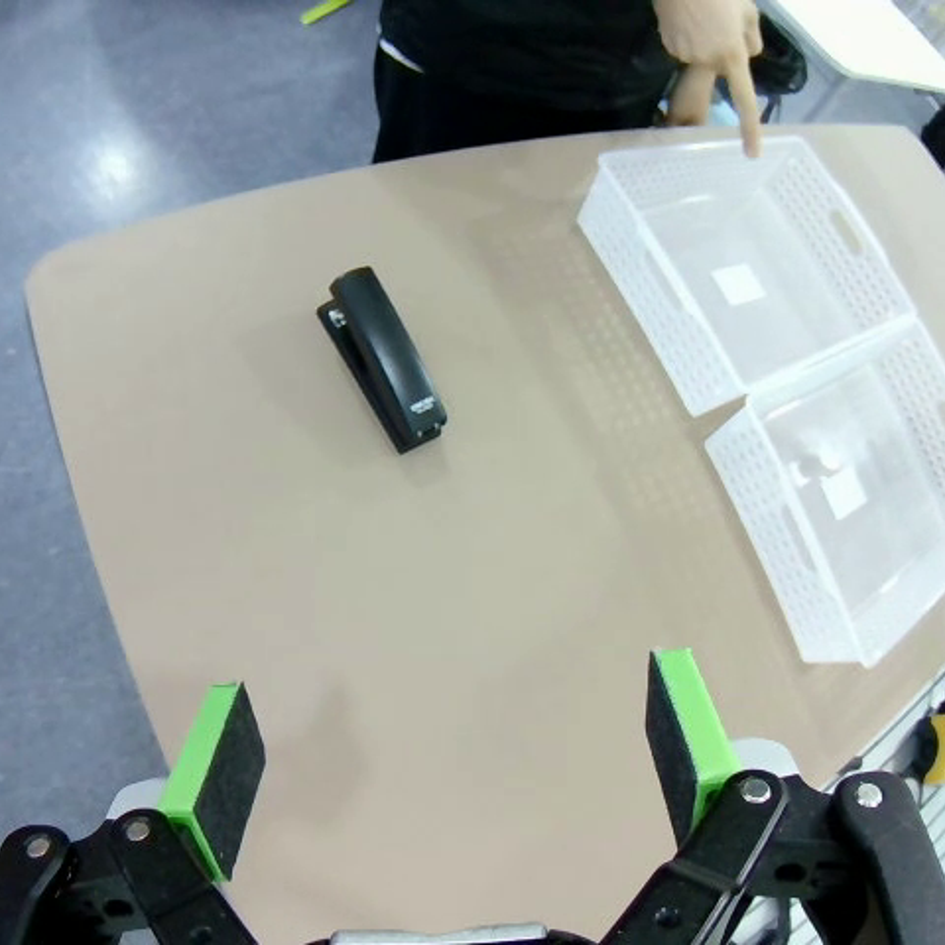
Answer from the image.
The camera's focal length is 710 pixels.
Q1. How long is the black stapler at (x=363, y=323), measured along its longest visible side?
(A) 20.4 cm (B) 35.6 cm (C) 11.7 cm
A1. (C)

